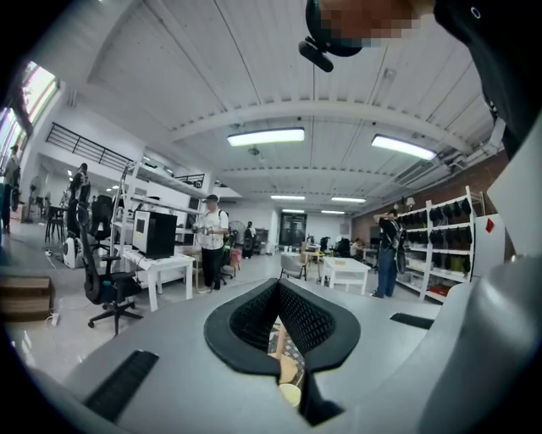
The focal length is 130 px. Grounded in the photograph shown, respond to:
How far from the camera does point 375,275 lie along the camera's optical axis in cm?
319.2

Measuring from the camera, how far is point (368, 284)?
8.329ft

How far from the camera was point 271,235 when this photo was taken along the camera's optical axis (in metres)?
5.198

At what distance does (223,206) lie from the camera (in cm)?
531.7

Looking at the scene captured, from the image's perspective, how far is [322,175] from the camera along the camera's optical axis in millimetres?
3152

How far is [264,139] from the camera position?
169.7 centimetres

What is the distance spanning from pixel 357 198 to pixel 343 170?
59.25 inches

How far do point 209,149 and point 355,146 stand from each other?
3.063 metres

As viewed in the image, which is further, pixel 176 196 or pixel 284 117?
pixel 176 196

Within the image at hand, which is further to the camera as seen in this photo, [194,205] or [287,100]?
[194,205]

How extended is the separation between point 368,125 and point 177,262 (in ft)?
10.292

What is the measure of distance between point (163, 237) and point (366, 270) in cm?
253.3

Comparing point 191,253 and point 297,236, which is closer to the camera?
point 191,253

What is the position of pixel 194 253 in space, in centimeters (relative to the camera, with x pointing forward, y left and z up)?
(204.5, 142.1, -66.8)

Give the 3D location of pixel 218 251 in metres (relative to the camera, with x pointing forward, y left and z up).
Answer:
(2.019, 0.916, -0.596)

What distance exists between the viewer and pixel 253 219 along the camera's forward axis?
5220mm

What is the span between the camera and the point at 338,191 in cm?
436.5
